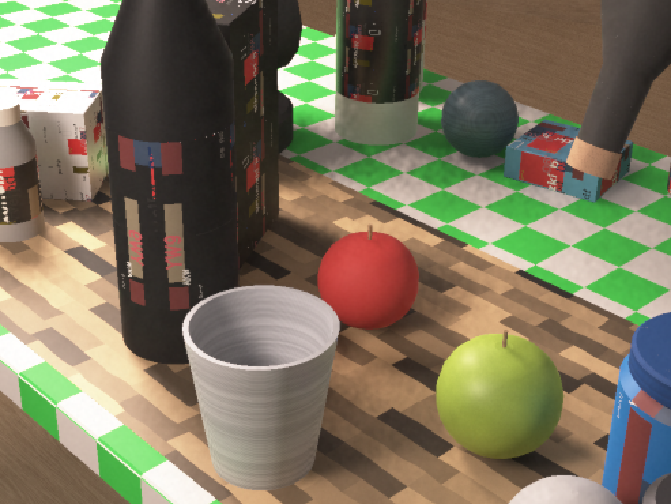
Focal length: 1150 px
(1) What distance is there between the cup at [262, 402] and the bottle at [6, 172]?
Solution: 34.5 centimetres
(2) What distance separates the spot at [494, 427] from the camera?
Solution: 61.0 centimetres
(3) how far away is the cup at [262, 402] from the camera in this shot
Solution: 58.0 centimetres
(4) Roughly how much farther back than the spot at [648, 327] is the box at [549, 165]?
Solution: 37.9 centimetres
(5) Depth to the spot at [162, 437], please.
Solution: 65.7 centimetres
